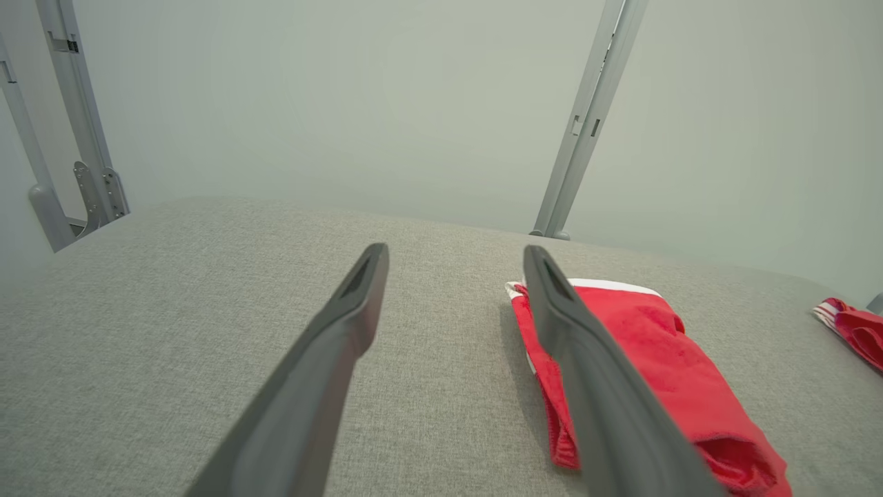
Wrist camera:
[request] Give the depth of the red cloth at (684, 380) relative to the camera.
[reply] Around 23.5 cm.
